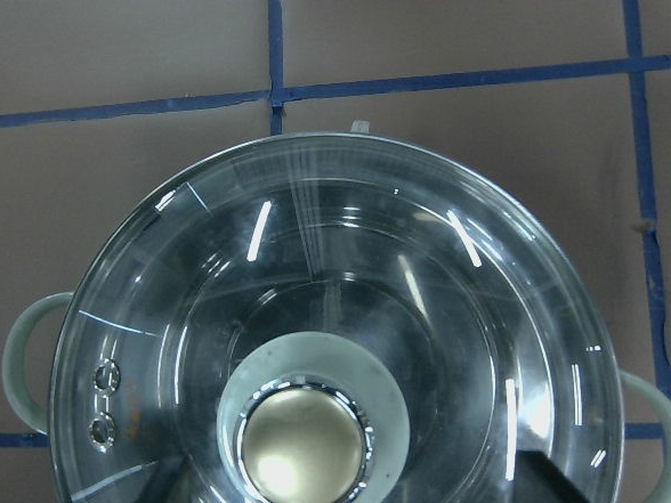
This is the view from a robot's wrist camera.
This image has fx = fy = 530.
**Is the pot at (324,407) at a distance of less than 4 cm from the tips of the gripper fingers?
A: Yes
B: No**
A

